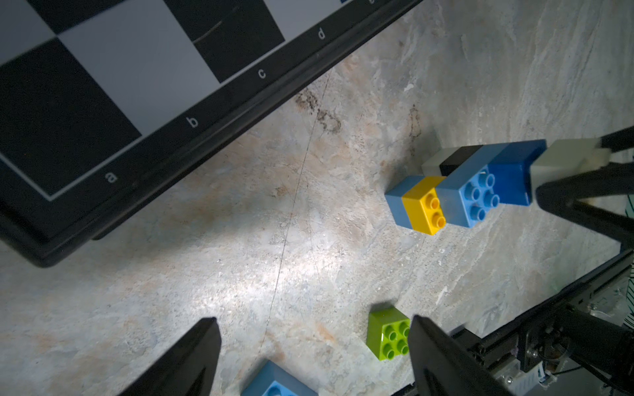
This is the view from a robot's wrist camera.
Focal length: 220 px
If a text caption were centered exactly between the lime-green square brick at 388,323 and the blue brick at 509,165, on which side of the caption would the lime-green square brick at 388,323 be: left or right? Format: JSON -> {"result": "left"}
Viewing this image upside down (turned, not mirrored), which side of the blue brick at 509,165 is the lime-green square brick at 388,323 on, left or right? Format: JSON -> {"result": "right"}
